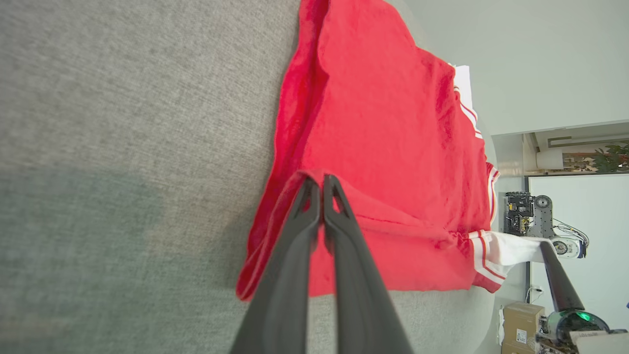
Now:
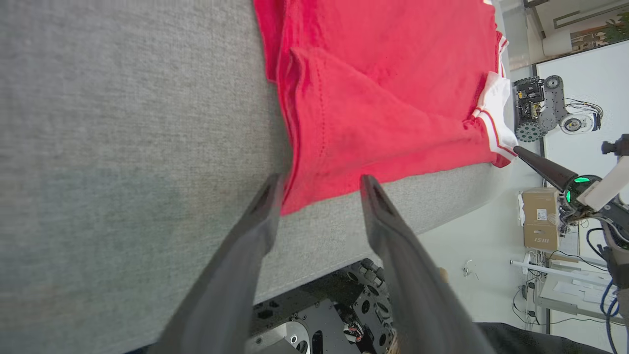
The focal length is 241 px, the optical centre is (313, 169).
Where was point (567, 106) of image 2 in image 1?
[554, 227]
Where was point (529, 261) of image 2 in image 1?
out of view
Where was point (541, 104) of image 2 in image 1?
[530, 219]
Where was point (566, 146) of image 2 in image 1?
hidden
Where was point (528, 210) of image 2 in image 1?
[508, 328]
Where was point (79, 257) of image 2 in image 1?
out of view
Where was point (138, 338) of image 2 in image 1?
out of view
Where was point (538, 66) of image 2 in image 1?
[530, 179]
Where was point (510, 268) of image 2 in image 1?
out of view
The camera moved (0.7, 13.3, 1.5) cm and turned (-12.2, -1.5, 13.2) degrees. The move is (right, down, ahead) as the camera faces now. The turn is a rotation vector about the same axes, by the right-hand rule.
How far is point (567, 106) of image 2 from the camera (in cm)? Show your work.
Match in image 1: (554, 227)
Lens distortion: too large to triangulate
Estimated depth ≈ 201.5 cm
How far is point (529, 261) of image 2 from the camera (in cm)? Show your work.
Match in image 1: out of view, so can't triangulate
Estimated depth ≈ 218.4 cm
